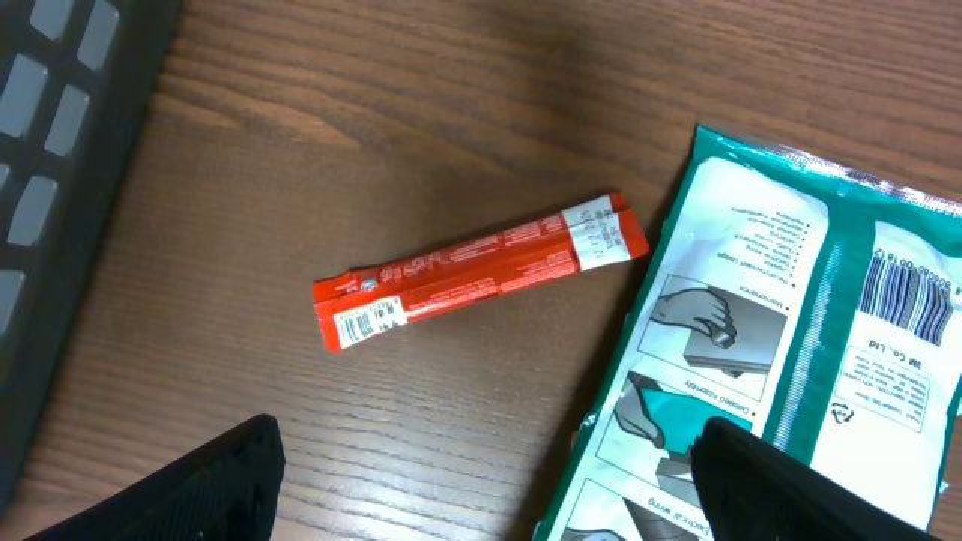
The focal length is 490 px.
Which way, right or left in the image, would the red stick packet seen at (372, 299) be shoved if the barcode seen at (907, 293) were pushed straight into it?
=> left
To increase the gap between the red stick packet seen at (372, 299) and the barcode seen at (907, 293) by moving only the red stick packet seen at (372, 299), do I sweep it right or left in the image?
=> left
